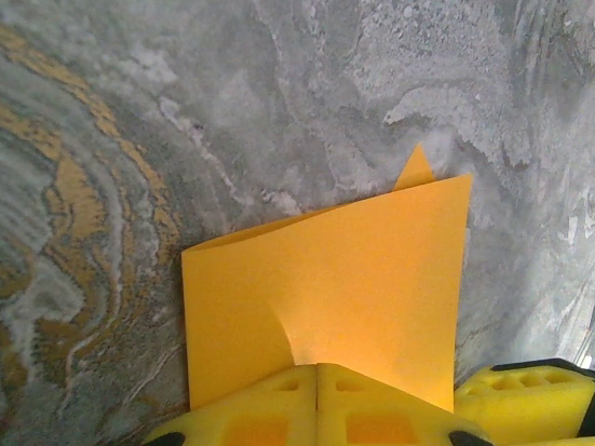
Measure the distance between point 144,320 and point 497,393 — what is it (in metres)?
0.151

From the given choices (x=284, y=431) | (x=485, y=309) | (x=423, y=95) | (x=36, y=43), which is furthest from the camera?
(x=485, y=309)

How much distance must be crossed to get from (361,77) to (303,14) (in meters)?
0.020

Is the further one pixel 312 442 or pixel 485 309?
pixel 485 309

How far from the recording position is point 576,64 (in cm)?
20.7

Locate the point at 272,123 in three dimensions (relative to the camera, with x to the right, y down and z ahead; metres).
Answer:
(-0.004, -0.017, 0.072)

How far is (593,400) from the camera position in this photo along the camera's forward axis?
0.530 feet

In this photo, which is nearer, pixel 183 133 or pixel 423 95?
pixel 183 133

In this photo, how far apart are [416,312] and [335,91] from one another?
7.4 cm

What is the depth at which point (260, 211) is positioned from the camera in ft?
0.245

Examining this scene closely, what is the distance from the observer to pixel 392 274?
0.110 m

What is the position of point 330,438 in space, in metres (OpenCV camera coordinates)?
(0.005, 0.031, 0.061)

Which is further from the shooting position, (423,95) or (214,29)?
(423,95)

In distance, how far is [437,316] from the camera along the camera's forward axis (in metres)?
0.140

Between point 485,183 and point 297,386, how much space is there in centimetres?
10.8

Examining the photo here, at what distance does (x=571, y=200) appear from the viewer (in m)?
0.269

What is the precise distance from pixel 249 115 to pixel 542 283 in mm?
252

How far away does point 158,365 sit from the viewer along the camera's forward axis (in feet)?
0.216

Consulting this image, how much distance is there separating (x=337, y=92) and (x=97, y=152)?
4.7 cm

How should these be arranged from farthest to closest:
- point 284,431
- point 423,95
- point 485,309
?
point 485,309 → point 423,95 → point 284,431

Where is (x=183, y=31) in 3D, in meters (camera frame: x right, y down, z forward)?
(-0.015, -0.026, 0.058)

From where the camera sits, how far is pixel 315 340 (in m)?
0.092

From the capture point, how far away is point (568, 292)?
0.335 metres
